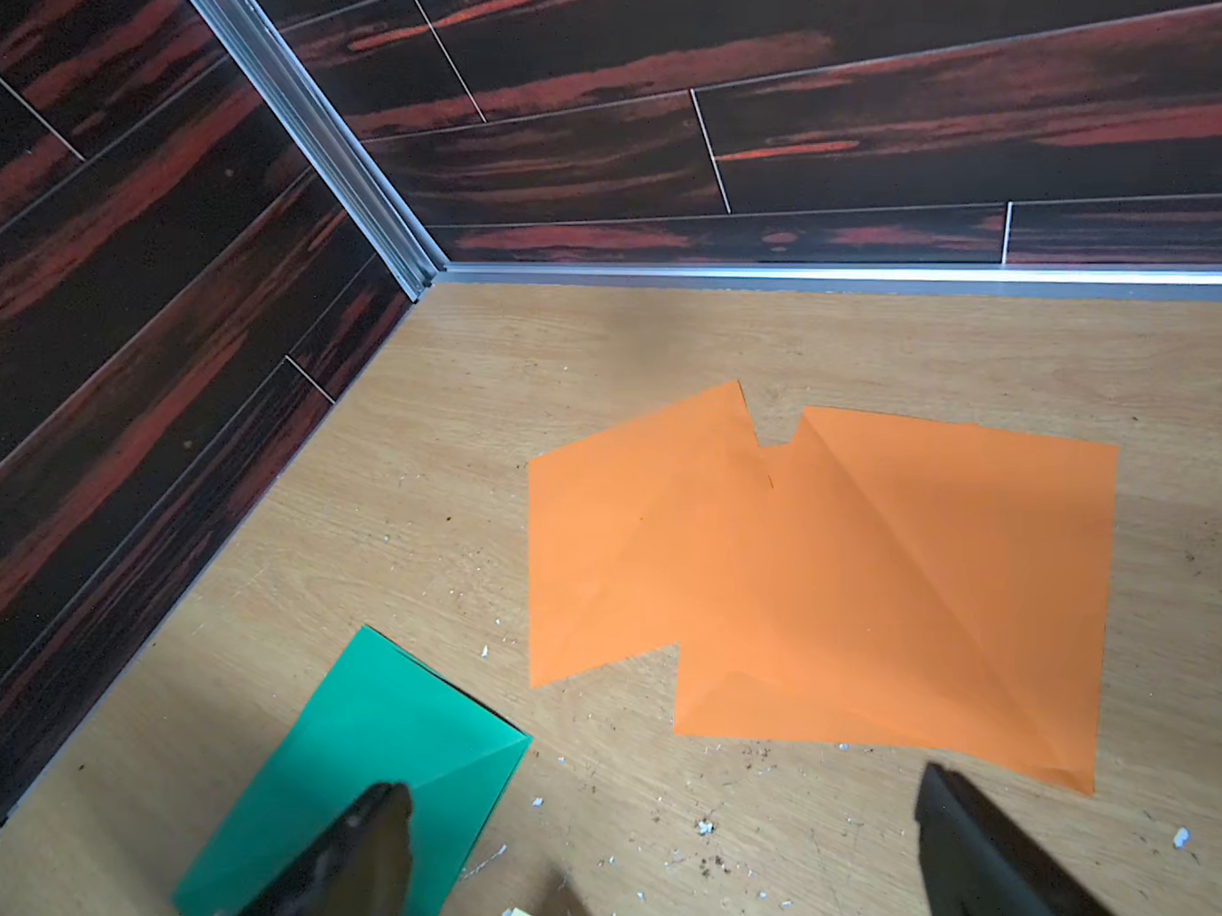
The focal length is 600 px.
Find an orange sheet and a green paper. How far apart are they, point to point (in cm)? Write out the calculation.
Orange sheet: pixel (873, 568), depth ≈ 35.9 cm
Green paper: pixel (387, 724), depth ≈ 41.8 cm
Difference in the image plane ≈ 33.7 cm
Depth difference = 41.8 − 35.9 = 5.9 cm
Distance = √(difference in the image plane² + depth difference²) = √(33.7² + 5.9²) = 34.2 cm
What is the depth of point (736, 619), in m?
0.371
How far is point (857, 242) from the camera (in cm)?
51.3
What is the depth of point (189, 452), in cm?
63.7
